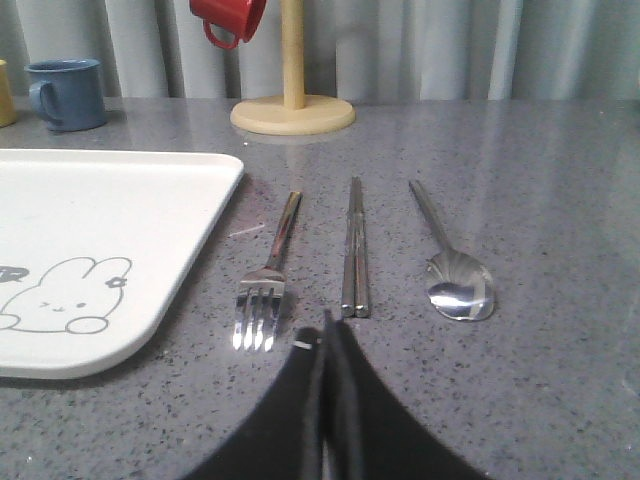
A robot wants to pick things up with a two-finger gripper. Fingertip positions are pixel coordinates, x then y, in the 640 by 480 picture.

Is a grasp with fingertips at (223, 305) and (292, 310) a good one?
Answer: No

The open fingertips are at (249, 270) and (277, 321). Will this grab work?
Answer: No

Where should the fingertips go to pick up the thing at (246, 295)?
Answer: [[222, 281], [308, 303]]

